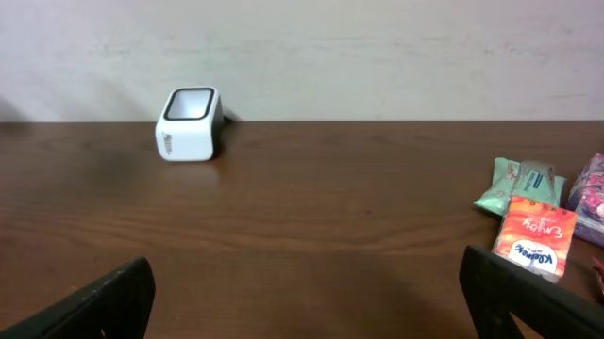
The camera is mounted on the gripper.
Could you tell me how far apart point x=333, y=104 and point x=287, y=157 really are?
17.0 cm

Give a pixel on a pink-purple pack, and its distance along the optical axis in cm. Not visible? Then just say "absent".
x=593, y=197, 30.4 cm

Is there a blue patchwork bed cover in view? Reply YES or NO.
NO

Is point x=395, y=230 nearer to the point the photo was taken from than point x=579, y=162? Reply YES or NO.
YES

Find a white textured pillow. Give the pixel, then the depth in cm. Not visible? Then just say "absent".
absent

